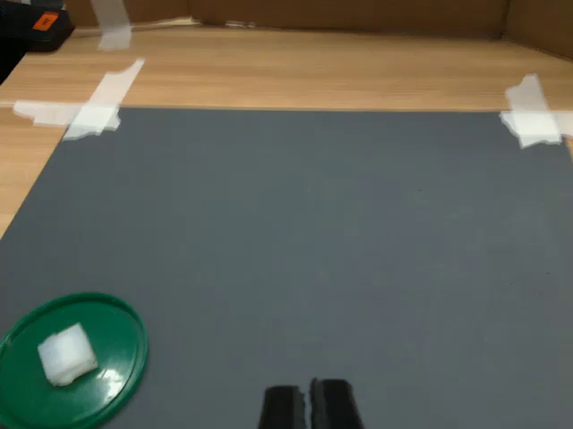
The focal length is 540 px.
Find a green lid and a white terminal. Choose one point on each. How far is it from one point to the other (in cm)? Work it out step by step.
Green lid: pixel (112, 376), depth ≈ 29.7 cm
White terminal: pixel (67, 355), depth ≈ 29.3 cm
Offset across the image ≈ 2.6 cm
Depth offset = 29.7 − 29.3 = 0.4 cm
Straight-line distance = √(offset across the image² + depth offset²) = √(2.6² + 0.4²) = 2.6 cm
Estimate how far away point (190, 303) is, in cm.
33.3
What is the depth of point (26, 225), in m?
0.388
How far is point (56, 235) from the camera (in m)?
0.379
